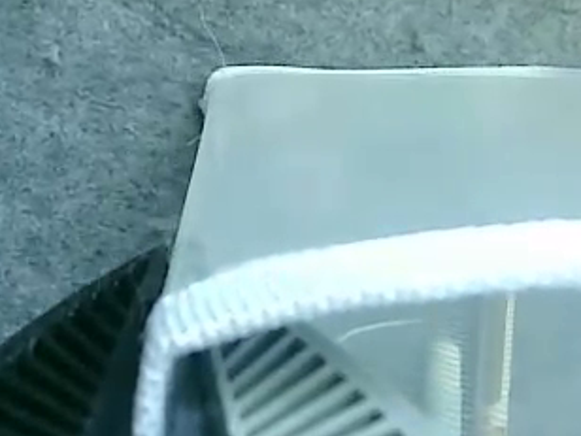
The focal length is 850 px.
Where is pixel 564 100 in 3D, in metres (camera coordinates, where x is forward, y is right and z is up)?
(0.298, 0.092, 0.040)

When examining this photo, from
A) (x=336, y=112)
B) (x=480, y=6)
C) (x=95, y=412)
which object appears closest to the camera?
(x=95, y=412)

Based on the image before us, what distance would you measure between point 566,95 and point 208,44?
0.403 ft

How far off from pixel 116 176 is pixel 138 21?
0.180 ft

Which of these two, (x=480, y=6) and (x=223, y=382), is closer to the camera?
(x=223, y=382)

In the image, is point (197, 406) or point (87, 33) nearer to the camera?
point (197, 406)

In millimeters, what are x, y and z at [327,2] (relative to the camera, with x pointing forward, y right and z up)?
(297, 13, 75)

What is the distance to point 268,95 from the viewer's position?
11.18 inches

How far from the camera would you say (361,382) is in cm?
10.4

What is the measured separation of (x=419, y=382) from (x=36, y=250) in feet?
0.436

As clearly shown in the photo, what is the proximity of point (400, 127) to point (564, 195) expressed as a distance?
0.177ft

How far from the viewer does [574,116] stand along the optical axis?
0.296 meters

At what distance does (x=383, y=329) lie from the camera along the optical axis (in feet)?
0.929

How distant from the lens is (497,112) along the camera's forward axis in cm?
29.0

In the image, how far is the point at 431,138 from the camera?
0.281m

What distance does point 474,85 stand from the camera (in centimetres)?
29.6

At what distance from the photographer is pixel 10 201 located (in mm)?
285

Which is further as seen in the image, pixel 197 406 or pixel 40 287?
pixel 40 287

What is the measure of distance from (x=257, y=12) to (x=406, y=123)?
2.55 inches

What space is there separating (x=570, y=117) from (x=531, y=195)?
0.038 metres

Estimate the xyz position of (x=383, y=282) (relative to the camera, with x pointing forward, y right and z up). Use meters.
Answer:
(0.103, 0.011, -0.007)

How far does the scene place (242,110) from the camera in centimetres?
27.8

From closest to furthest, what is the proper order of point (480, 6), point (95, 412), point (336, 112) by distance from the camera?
point (95, 412) < point (336, 112) < point (480, 6)
